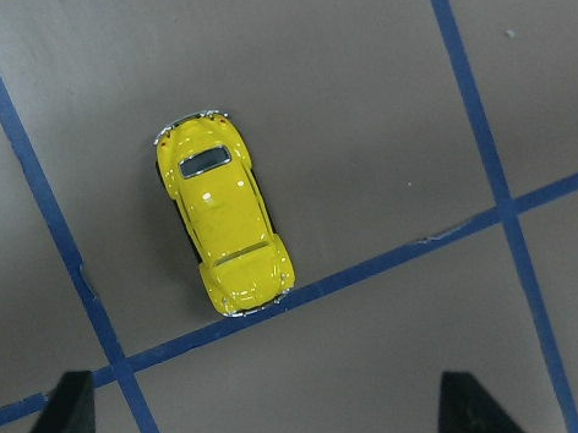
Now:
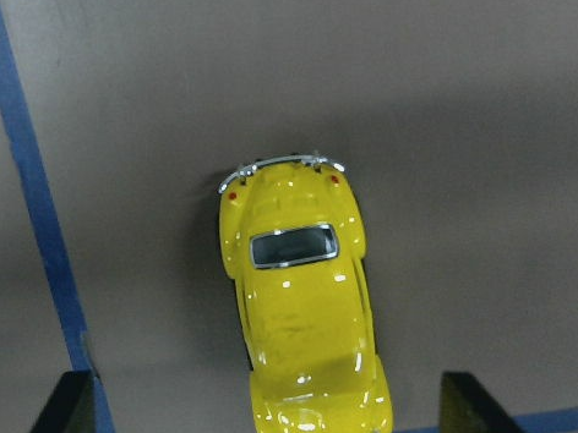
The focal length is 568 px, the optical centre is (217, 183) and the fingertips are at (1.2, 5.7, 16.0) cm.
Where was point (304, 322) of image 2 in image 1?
[219, 202]
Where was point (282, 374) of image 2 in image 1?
[214, 241]
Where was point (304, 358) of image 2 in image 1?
[225, 226]
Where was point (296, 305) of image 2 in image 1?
[212, 193]
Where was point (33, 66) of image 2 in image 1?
[19, 90]
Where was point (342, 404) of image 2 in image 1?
[258, 259]
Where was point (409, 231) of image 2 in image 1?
[277, 150]
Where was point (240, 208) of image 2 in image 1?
[169, 150]
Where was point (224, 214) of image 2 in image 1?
[160, 157]
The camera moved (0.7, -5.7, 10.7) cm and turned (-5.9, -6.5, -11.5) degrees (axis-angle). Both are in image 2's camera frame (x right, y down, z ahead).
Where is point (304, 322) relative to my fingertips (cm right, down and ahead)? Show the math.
In image 1: (219, 202)
Lens distortion: small
Without the rotation = (219, 202) rotated by (5.9, 6.5, 11.5) degrees = (285, 150)
Disparity in y = 150 - 322 = -172 px
Pixels from centre = 150 - 183 = -33 px
Depth = (focal length · move down - pixels from centre · move ahead) / disparity = (568 · (-5.7) - (-33) · 10.7) / (-172) = (-3237.6 - (-353.1)) / (-172) = -2884.5 / (-172) = 16.8 cm
Right of the camera = (x - centre x) · depth / focal length = (304 - 217) · 16.8 / 568 = 2.6 cm
Down from the camera = (y - centre y) · depth / focal length = (322 - 183) · 16.8 / 568 = 4.1 cm
Offset = (right, down, depth) - fingertips = (2.6, 4.1, 16.8) - (1.2, 5.7, 16.0) = (1.4, -1.6, 0.8) cm
Between the fingers? maybe
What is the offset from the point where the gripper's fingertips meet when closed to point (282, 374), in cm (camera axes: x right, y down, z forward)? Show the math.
In image 1: (214, 241)
Lens distortion: small
Without the rotation = (214, 241) rotated by (5.9, 6.5, 11.5) degrees = (272, 187)
Disparity in y = 187 - 374 = -187 px
Pixels from centre = 187 - 183 = 4 px
Depth = (focal length · move down - pixels from centre · move ahead) / disparity = (568 · (-5.7) - 4 · 10.7) / (-187) = (-3237.6 - 42.8) / (-187) = -3280.4 / (-187) = 17.5 cm
Right of the camera = (x - centre x) · depth / focal length = (282 - 217) · 17.5 / 568 = 2.0 cm
Down from the camera = (y - centre y) · depth / focal length = (374 - 183) · 17.5 / 568 = 5.9 cm
Offset = (right, down, depth) - fingertips = (2.0, 5.9, 17.5) - (1.2, 5.7, 16.0) = (0.8, 0.2, 1.5) cm
Between the fingers? maybe
